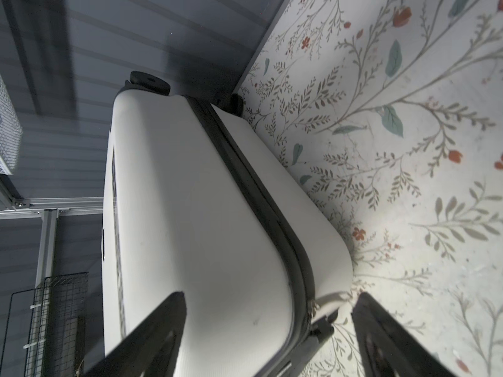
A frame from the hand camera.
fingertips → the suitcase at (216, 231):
7.5 cm.
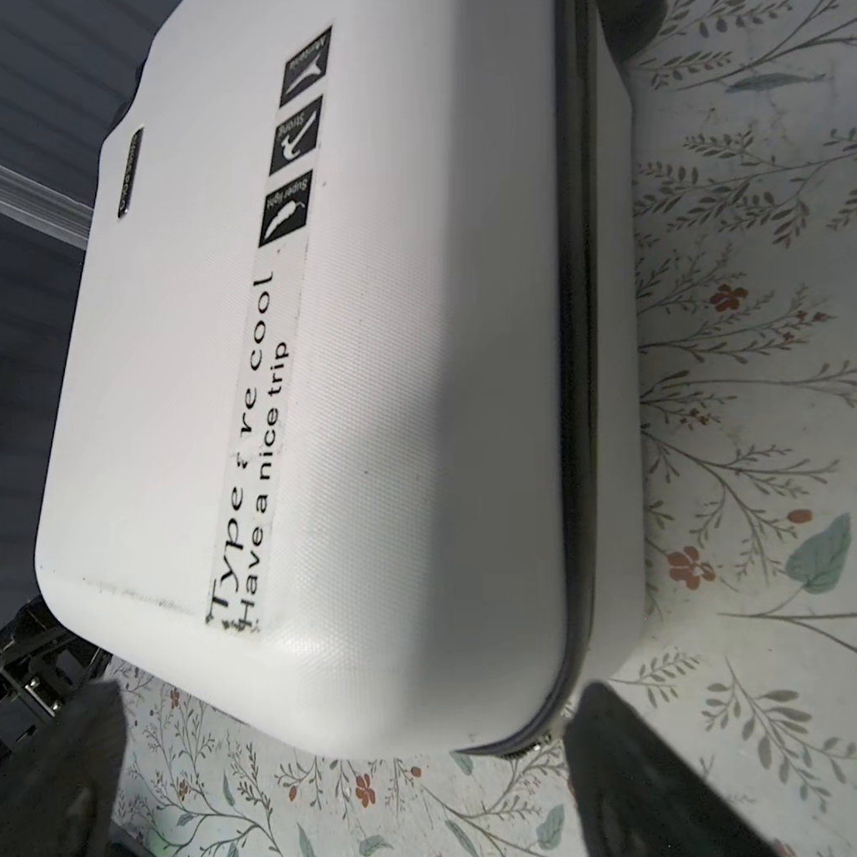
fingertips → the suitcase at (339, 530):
6.0 cm.
